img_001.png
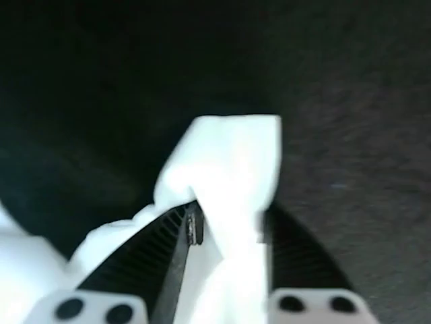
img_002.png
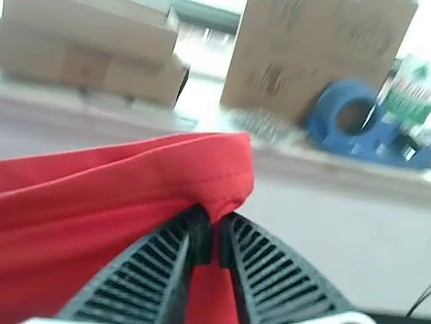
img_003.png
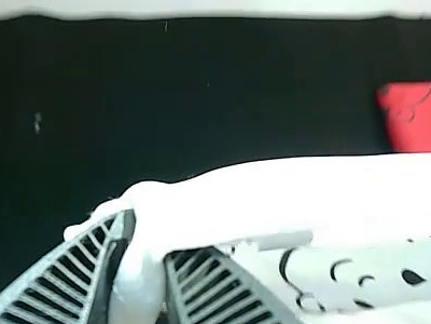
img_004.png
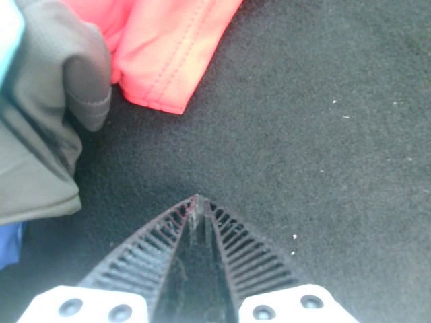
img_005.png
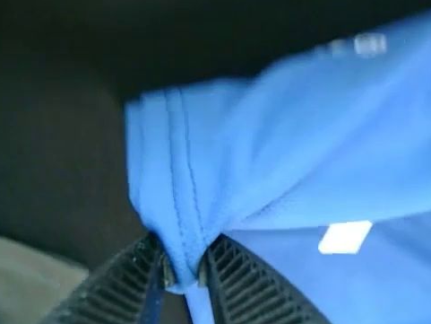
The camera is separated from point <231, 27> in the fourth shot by 17.5 centimeters.
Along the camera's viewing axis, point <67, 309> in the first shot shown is 7.3 centimeters out.
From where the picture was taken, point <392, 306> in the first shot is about 17.8 centimeters away.
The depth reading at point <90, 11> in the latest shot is 19.3 centimeters.
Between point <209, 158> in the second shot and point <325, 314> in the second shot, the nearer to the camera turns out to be point <325, 314> in the second shot.
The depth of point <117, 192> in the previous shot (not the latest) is 16.9 centimeters.
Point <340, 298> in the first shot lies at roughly 7.7 centimeters from the camera.
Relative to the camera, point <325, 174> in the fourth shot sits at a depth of 15.7 centimeters.
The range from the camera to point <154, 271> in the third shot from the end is 11.6 centimeters.
